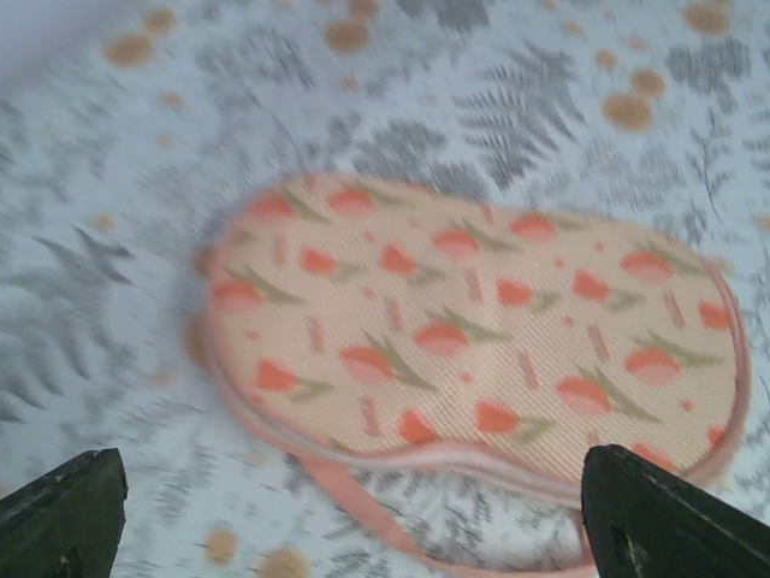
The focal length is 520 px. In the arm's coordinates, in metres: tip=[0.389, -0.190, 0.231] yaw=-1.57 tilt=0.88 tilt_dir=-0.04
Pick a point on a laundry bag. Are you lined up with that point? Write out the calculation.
Laundry bag: pixel (454, 334)
Spot straight below the gripper: (338, 513)
Error right in the image ≈ 0.067 m
Error up in the image ≈ 0.095 m
Image right, in the arm's axes = (cos(yaw), sin(yaw)) = (cos(-1.57), sin(-1.57)) = (0.001, -1.000)
Image up, in the arm's axes = (-sin(yaw), cos(yaw)) = (1.000, 0.001)
Move = error right × image right + error up × image up = 0.067 × (0.001, -1.000) + 0.095 × (1.000, 0.001) = (0.095, -0.067) m
Goal = tip + move = (0.389, -0.190) + (0.095, -0.067) = (0.484, -0.257) m
Distance to move = √(0.095² + (-0.067)²) = 0.116 m
Lined up (within 0.02 m)? 0.116 ≥ 0.02, so no
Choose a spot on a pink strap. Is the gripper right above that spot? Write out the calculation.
Pink strap: pixel (330, 475)
Spot straight below the gripper: (338, 513)
Error right in the image ≈ -0.005 m
Error up in the image ≈ 0.021 m
Image right, in the arm's axes = (cos(yaw), sin(yaw)) = (cos(-1.57), sin(-1.57)) = (0.001, -1.000)
Image up, in the arm's axes = (-sin(yaw), cos(yaw)) = (1.000, 0.001)
Move = error right × image right + error up × image up = -0.005 × (0.001, -1.000) + 0.021 × (1.000, 0.001) = (0.021, 0.005) m
Goal = tip + move = (0.389, -0.190) + (0.021, 0.005) = (0.410, -0.185) m
Distance to move = √(0.021² + 0.005²) = 0.022 m
Lined up (within 0.02 m)? 0.022 ≥ 0.02, so no
